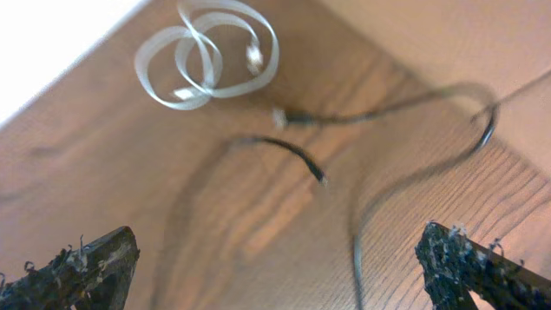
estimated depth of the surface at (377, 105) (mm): 312
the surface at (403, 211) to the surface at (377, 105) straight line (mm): 116
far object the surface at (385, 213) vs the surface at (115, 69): surface at (115, 69)
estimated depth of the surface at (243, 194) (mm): 306
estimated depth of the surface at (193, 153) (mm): 324
